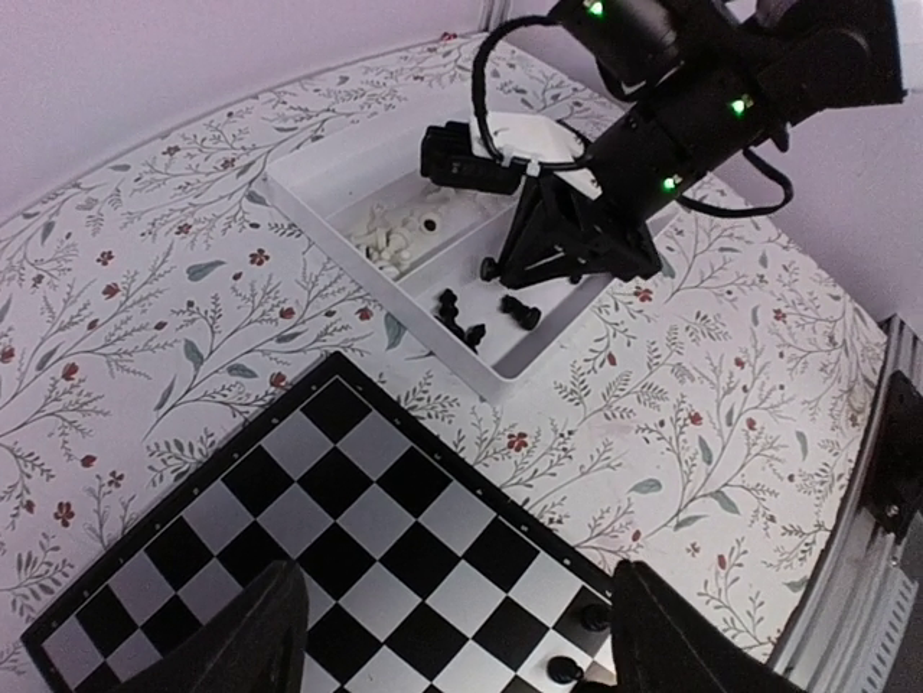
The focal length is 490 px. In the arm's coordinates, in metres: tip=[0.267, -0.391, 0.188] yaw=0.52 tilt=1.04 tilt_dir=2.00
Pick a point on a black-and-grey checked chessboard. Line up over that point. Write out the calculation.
Black-and-grey checked chessboard: pixel (440, 588)
Spot straight below the gripper: (410, 612)
Gap right in the image ≈ 0.016 m
Gap up in the image ≈ 0.014 m
Image right, in the arm's axes = (cos(yaw), sin(yaw)) = (cos(0.52), sin(0.52)) = (0.868, 0.497)
Image up, in the arm's axes = (-sin(yaw), cos(yaw)) = (-0.497, 0.868)
Move = gap right * image right + gap up * image up = 0.016 * (0.868, 0.497) + 0.014 * (-0.497, 0.868) = (0.007, 0.020) m
Target = tip + move = (0.267, -0.391) + (0.007, 0.020) = (0.274, -0.371) m
Length of the move = sqrt(0.007^2 + 0.020^2) = 0.021 m
Lined up already (within 0.02 m)? 0.021 >= 0.02, so no
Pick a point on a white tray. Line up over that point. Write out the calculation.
White tray: pixel (325, 186)
Spot straight below the gripper: (410, 612)
Gap right in the image ≈ -0.091 m
Gap up in the image ≈ 0.324 m
Image right, in the arm's axes = (cos(yaw), sin(yaw)) = (cos(0.52), sin(0.52)) = (0.868, 0.497)
Image up, in the arm's axes = (-sin(yaw), cos(yaw)) = (-0.497, 0.868)
Move = gap right * image right + gap up * image up = -0.091 * (0.868, 0.497) + 0.324 * (-0.497, 0.868) = (-0.240, 0.236) m
Target = tip + move = (0.267, -0.391) + (-0.240, 0.236) = (0.027, -0.155) m
Length of the move = sqrt((-0.240)^2 + 0.236^2) = 0.337 m
Lined up already (within 0.02 m)? 0.337 >= 0.02, so no
